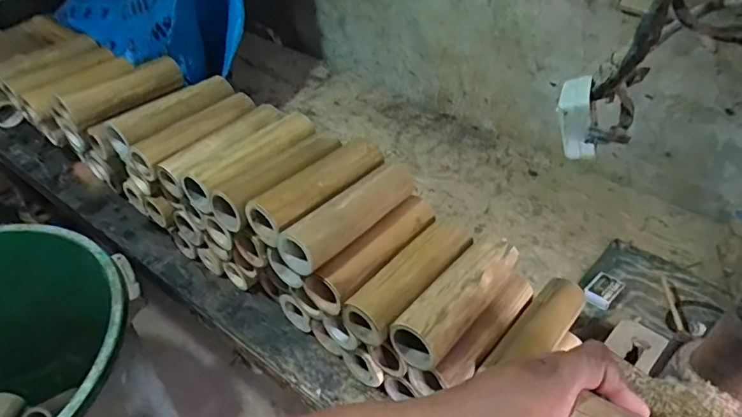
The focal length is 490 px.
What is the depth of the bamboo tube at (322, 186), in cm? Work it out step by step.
Opposite edges: (253, 231), (369, 143)
Actual size ≈ 17.0 cm
Size in pixels = √((369 - 253)² + (231 - 143)²) = 146 px
Distance from the camera = focal length · actual size / size in pixels = 490 · 17.0 / 146 = 57.1 cm
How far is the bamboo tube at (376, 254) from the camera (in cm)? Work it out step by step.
Opposite edges: (314, 303), (422, 198)
Actual size ≈ 17.5 cm
Size in pixels = √((422 - 314)² + (303 - 198)²) = 151 px
Distance from the camera = focal length · actual size / size in pixels = 490 · 17.5 / 151 = 56.8 cm
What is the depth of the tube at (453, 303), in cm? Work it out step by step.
Opposite edges: (514, 247), (404, 361)
Actual size ≈ 17.0 cm
Size in pixels = √((514 - 404)² + (361 - 247)²) = 158 px
Distance from the camera = focal length · actual size / size in pixels = 490 · 17.0 / 158 = 52.7 cm
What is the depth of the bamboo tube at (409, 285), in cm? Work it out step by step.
Opposite edges: (453, 224), (353, 335)
Actual size ≈ 16.6 cm
Size in pixels = √((453 - 353)² + (335 - 224)²) = 149 px
Distance from the camera = focal length · actual size / size in pixels = 490 · 16.6 / 149 = 54.6 cm
